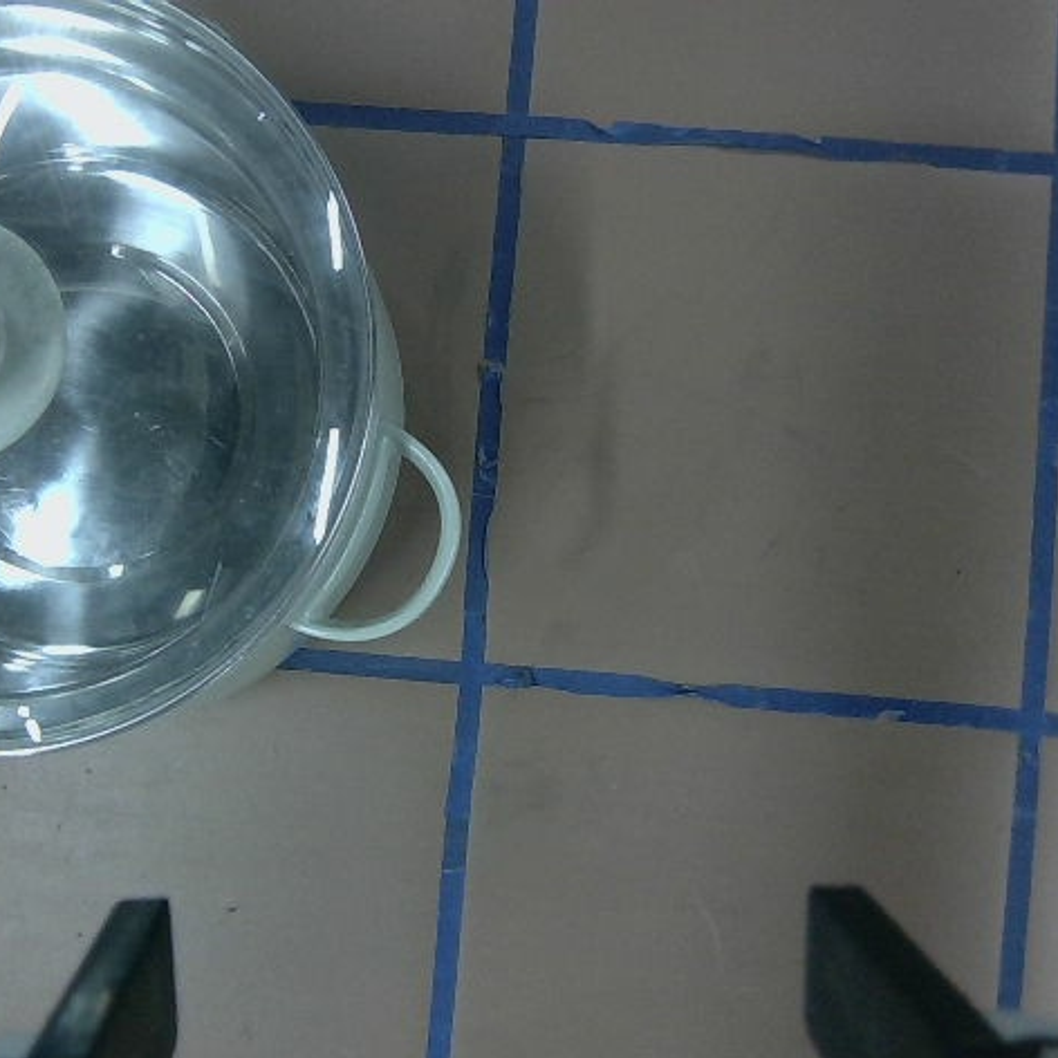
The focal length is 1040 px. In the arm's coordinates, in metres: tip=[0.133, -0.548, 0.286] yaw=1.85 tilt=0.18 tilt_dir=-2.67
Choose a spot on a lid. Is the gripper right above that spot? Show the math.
Lid: pixel (30, 341)
Spot straight below the gripper: (463, 731)
Offset right in the image ≈ -0.116 m
Offset up in the image ≈ 0.124 m
Image right, in the arm's axes = (cos(yaw), sin(yaw)) = (cos(1.85), sin(1.85)) = (-0.276, 0.961)
Image up, in the arm's axes = (-sin(yaw), cos(yaw)) = (-0.961, -0.276)
Move = offset right × image right + offset up × image up = -0.116 × (-0.276, 0.961) + 0.124 × (-0.961, -0.276) = (-0.087, -0.146) m
Target = tip + move = (0.133, -0.548) + (-0.087, -0.146) = (0.046, -0.694) m
Distance to move = √((-0.087)² + (-0.146)²) = 0.170 m
Lined up (within 0.02 m)? 0.170 ≥ 0.02, so no
